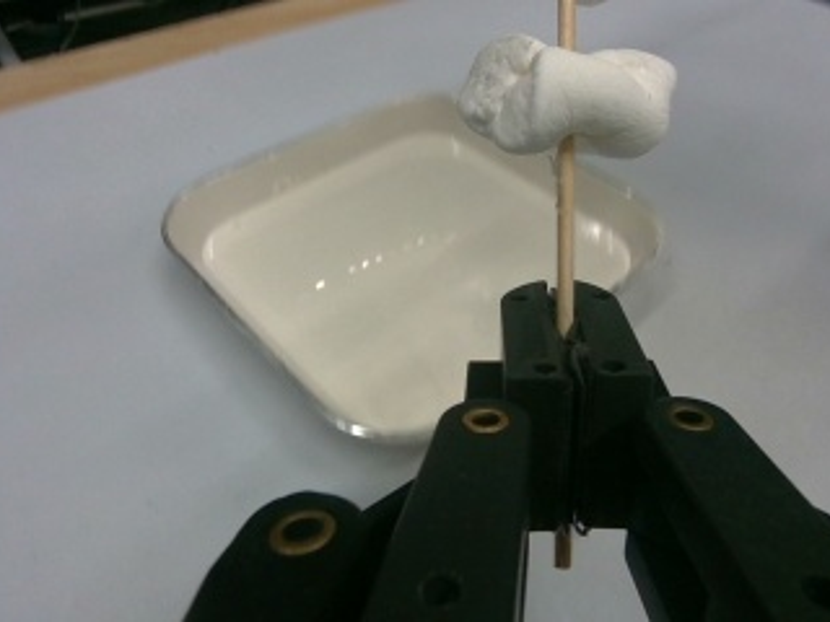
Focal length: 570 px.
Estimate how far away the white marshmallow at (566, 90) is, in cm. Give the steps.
Actual span: about 1.6 cm
Edges: (559, 142), (572, 50)
Span in the image = sqrt((572 - 559)^2 + (142 - 50)^2) = 93 px
Depth = focal length * actual span / span in the image = 570 * 1.6 / 93 = 9.8 cm
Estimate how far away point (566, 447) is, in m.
0.080
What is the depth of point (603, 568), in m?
0.154
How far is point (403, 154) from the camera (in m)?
0.273
